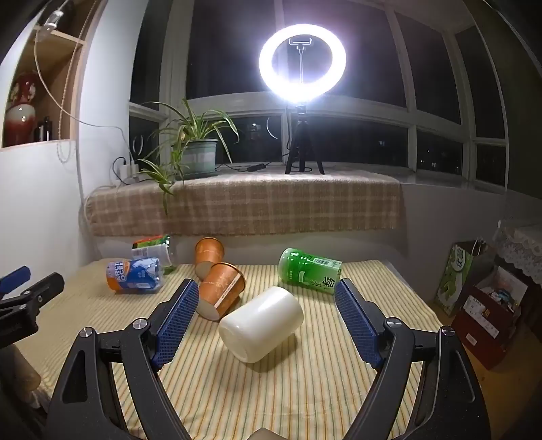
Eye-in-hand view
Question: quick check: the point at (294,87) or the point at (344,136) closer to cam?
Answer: point at (294,87)

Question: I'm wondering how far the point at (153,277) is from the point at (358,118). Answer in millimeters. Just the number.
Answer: 1330

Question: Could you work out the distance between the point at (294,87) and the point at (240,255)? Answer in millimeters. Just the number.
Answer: 480

